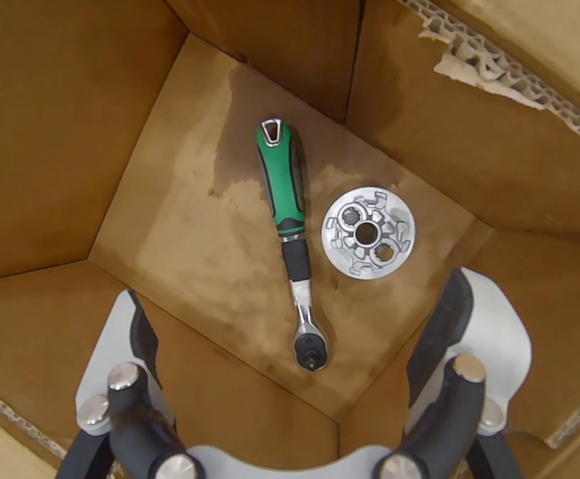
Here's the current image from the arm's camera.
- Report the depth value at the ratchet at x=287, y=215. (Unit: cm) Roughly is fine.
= 23
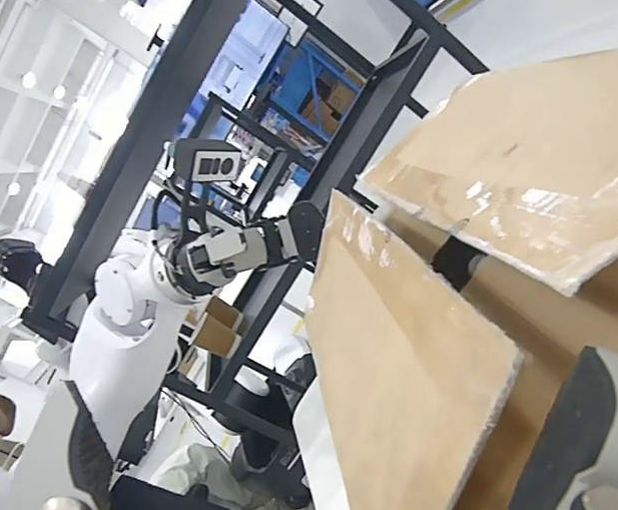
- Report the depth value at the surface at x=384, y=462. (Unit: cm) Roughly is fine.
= 17
